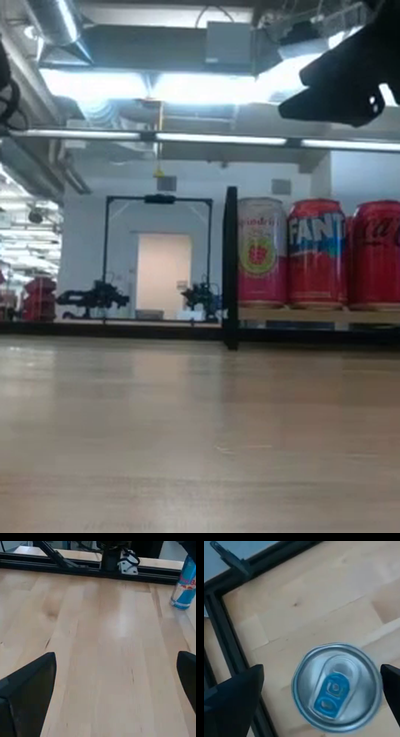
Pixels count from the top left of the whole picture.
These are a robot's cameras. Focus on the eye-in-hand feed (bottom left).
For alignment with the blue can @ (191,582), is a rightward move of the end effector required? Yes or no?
Yes

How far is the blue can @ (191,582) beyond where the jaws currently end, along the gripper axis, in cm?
36.0

